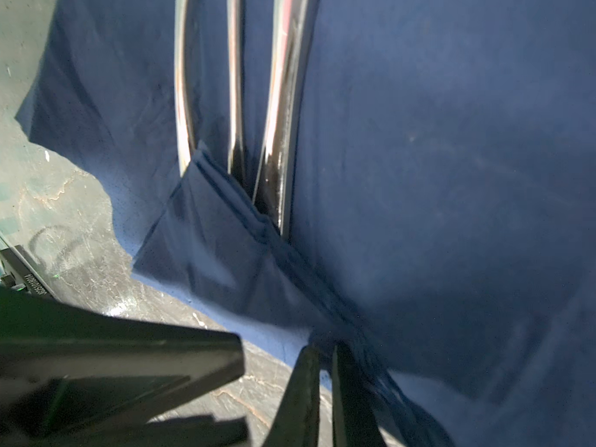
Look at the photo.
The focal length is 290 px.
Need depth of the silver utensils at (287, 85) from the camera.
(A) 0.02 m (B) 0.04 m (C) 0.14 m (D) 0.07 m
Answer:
(D)
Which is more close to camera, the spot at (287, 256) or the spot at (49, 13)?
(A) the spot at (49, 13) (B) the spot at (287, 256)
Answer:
(B)
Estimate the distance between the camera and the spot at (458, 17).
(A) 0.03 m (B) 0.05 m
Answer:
(B)
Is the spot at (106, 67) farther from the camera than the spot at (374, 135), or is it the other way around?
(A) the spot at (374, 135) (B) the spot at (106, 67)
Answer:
(B)
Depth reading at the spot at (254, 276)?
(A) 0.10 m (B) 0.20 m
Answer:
(A)
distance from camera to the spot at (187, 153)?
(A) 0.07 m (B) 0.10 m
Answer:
(B)
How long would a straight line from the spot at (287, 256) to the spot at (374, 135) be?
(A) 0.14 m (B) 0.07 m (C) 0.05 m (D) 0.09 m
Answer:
(C)
